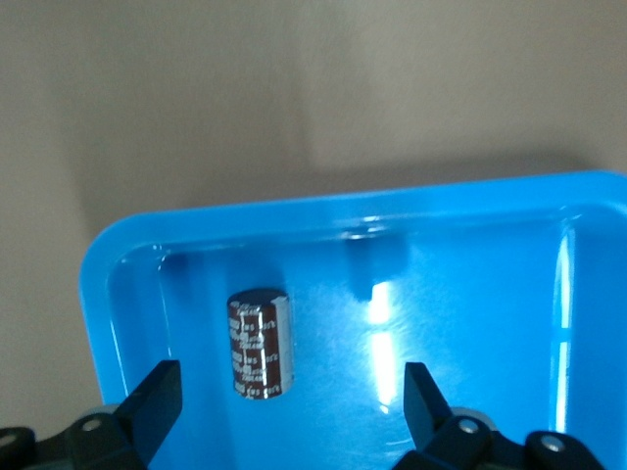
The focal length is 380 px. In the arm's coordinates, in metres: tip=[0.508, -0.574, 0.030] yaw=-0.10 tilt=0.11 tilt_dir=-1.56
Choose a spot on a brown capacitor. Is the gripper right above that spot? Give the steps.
Brown capacitor: at (261, 344)
Spot straight below the gripper: (294, 360)
Gap right in the picture ~ -0.014 m
Gap up in the picture ~ 0.013 m
Picture right, in the arm's axes = (cos(yaw), sin(yaw)) = (cos(-0.10), sin(-0.10)) = (0.995, -0.100)
Picture up, in the arm's axes = (-sin(yaw), cos(yaw)) = (0.100, 0.995)
Move = gap right * picture right + gap up * picture up = -0.014 * (0.995, -0.100) + 0.013 * (0.100, 0.995) = (-0.013, 0.014) m
Goal = tip + move = (0.508, -0.574) + (-0.013, 0.014) = (0.495, -0.560) m
Length of the move = sqrt((-0.013)**2 + 0.014**2) = 0.019 m
Lined up (within 0.02 m)? 0.019 < 0.02, so yes
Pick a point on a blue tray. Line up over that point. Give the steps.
Blue tray: at (490, 283)
Spot straight below the gripper: (294, 360)
Gap right in the picture ~ 0.102 m
Gap up in the picture ~ 0.030 m
Picture right, in the arm's axes = (cos(yaw), sin(yaw)) = (cos(-0.10), sin(-0.10)) = (0.995, -0.100)
Picture up, in the arm's axes = (-sin(yaw), cos(yaw)) = (0.100, 0.995)
Move = gap right * picture right + gap up * picture up = 0.102 * (0.995, -0.100) + 0.030 * (0.100, 0.995) = (0.104, 0.020) m
Goal = tip + move = (0.508, -0.574) + (0.104, 0.020) = (0.612, -0.554) m
Length of the move = sqrt(0.104**2 + 0.020**2) = 0.106 m
Lined up to begin with (within 0.02 m)? 0.106 >= 0.02, so no
